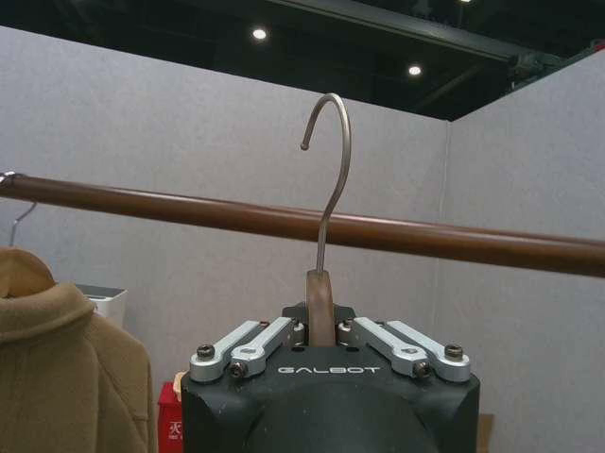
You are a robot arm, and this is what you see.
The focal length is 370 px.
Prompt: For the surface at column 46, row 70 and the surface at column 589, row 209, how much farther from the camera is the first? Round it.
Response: 63 cm

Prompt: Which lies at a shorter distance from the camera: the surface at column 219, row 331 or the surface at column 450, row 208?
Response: The surface at column 450, row 208

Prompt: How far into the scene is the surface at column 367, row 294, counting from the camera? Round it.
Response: 196 cm

